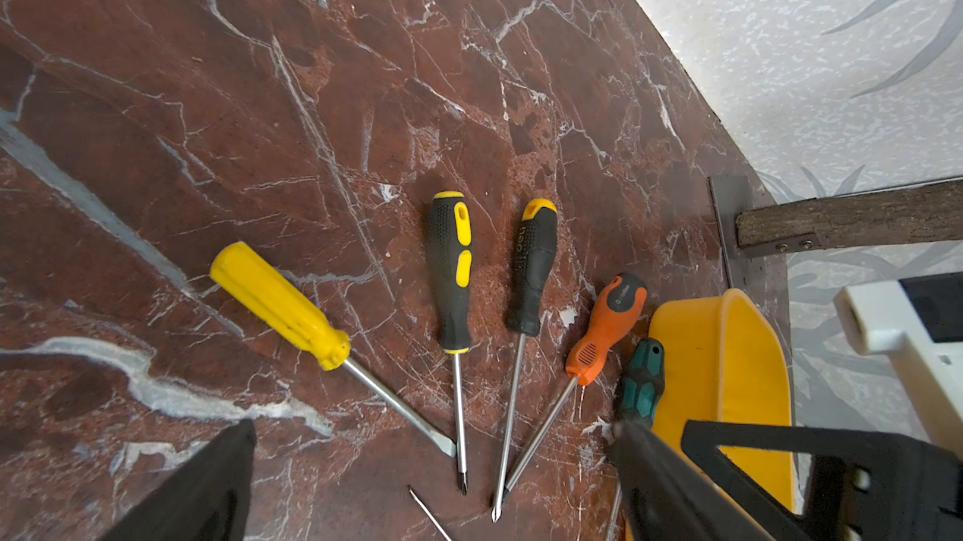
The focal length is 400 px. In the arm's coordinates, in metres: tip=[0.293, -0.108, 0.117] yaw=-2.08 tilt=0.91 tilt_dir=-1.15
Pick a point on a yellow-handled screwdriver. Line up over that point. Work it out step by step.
Yellow-handled screwdriver: at (280, 307)
Where the gripper would land: (286, 386)
Error right in the picture ~ -0.010 m
Error up in the picture ~ 0.031 m
Picture right, in the arm's axes = (cos(yaw), sin(yaw)) = (cos(-2.08), sin(-2.08)) = (-0.487, -0.873)
Picture up, in the arm's axes = (-sin(yaw), cos(yaw)) = (0.873, -0.487)
Move = error right * picture right + error up * picture up = -0.010 * (-0.487, -0.873) + 0.031 * (0.873, -0.487) = (0.032, -0.006) m
New position = tip + move = (0.293, -0.108) + (0.032, -0.006) = (0.325, -0.114) m
Distance to move = sqrt(0.032**2 + (-0.006)**2) = 0.033 m
Lined up before the move (within 0.02 m)? 0.033 >= 0.02, so no
